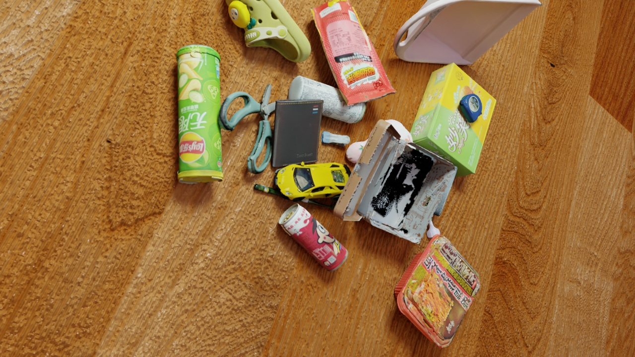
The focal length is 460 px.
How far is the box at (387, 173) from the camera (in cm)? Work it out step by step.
Endpoints: (402, 125), (357, 221)
Physical span ≈ 19.6 cm
Span in pixels = √((402 − 357)² + (221 − 125)²) = 106 px
Depth = focal length × physical span ÷ span in pixels = 460 × 19.6 ÷ 106 = 85.1 cm
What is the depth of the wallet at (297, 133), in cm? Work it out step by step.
Endpoints: (296, 99), (296, 164)
Physical span ≈ 11.7 cm
Span in pixels = 164 − 99 = 65 px
Depth = focal length × physical span ÷ span in pixels = 460 × 11.7 ÷ 65 = 82.8 cm
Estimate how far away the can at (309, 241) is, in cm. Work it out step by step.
Endpoints: (285, 211), (341, 265)
Physical span ≈ 14.2 cm
Span in pixels = √((341 − 285)² + (265 − 211)²) = 78 px
Depth = focal length × physical span ÷ span in pixels = 460 × 14.2 ÷ 78 = 83.7 cm
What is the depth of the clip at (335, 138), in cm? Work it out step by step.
Endpoints: (321, 136), (350, 141)
Physical span ≈ 5.8 cm
Span in pixels = √((350 − 321)² + (141 − 136)²) = 29 px
Depth = focal length × physical span ÷ span in pixels = 460 × 5.8 ÷ 29 = 92.0 cm
